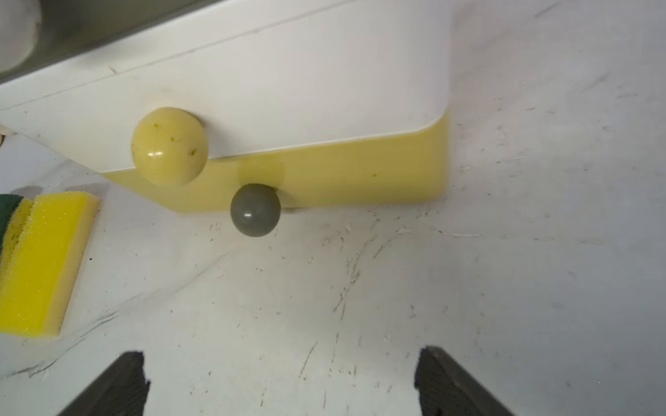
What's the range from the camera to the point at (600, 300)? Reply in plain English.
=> The point at (600, 300) sits about 16.6 centimeters away.
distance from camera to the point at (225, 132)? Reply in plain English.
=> I'd estimate 12.9 centimeters.
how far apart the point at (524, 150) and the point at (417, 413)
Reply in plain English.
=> 13.5 centimeters or so.
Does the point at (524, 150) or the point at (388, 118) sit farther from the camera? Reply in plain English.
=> I think the point at (524, 150).
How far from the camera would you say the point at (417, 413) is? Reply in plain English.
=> Maybe 16.9 centimeters.
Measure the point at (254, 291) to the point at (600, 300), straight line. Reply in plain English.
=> About 16.9 centimeters, straight-line.
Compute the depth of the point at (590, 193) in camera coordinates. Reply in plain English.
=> It's roughly 17.9 centimeters from the lens.
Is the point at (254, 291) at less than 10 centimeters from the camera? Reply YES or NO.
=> NO.
